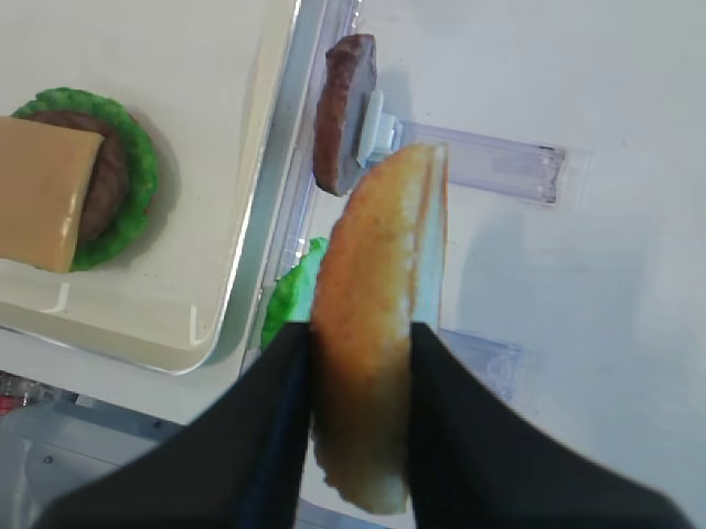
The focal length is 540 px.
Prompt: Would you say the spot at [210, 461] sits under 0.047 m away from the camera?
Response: no

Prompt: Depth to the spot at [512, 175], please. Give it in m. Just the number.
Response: 0.339

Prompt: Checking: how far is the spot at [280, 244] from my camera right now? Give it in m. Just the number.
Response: 0.355

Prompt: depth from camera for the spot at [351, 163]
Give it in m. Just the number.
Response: 0.304

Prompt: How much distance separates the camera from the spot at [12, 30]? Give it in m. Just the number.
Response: 0.387

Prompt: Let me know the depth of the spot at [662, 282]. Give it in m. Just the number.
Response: 0.326

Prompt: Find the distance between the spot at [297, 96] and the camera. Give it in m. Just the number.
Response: 0.360

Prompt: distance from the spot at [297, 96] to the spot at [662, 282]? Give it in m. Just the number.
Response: 0.256

